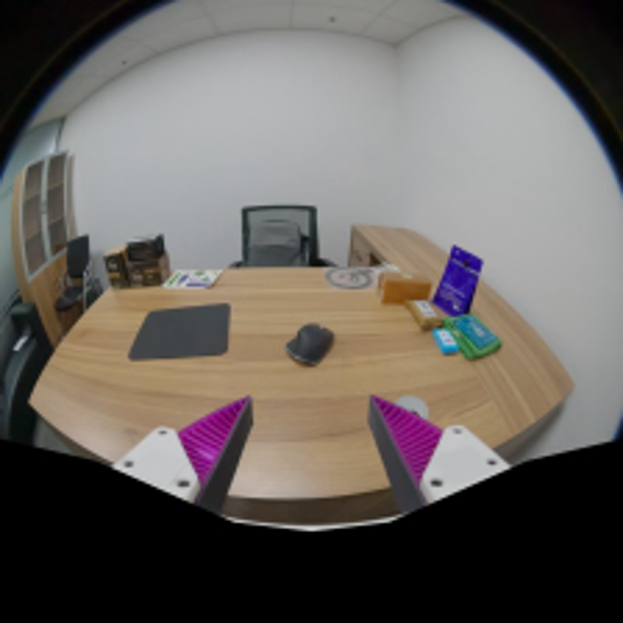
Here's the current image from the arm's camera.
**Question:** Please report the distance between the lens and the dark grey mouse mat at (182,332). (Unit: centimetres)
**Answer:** 53.4

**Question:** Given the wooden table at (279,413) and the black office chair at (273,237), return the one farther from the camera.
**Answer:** black office chair

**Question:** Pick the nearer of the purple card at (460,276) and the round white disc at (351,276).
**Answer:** purple card

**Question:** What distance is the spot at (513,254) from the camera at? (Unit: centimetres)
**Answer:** 73.1

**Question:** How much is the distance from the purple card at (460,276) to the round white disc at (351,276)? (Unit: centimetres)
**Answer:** 37.1

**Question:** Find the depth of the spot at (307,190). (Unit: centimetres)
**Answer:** 174.1

